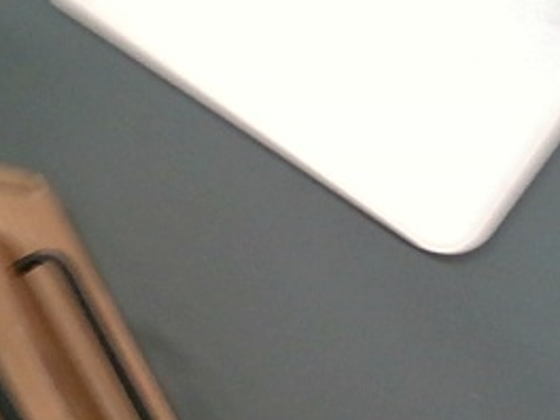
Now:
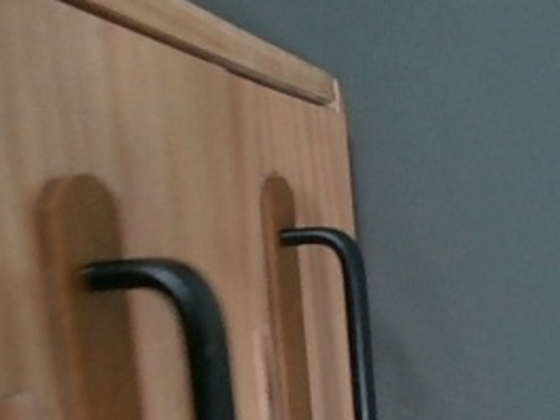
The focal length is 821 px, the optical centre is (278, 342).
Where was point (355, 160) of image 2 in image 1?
[73, 221]
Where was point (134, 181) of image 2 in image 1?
out of view
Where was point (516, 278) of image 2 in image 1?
[208, 252]
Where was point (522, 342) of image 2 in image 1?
[231, 292]
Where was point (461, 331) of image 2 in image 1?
[190, 303]
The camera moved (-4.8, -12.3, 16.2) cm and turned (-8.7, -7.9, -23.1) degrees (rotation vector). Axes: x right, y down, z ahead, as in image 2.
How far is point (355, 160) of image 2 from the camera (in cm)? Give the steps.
Same point in image 1: (73, 221)
Lens distortion: small
With the camera's turn undone = (73, 221) rotated by (8.7, 7.9, 23.1) degrees = (271, 46)
Disparity in y = 46 − 160 = -114 px
Pixels from centre = 46 − 342 = -296 px
Depth = (focal length × move down − pixels from centre × move ahead) / disparity = (821 × (-12.3) − (-296) × 16.2) / (-114) = (-10098.3 − (-4795.2)) / (-114) = -5303.1 / (-114) = 46.5 cm
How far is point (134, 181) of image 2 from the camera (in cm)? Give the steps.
Same point in image 1: out of view, so can't triangulate
Estimated depth ≈ 22.9 cm
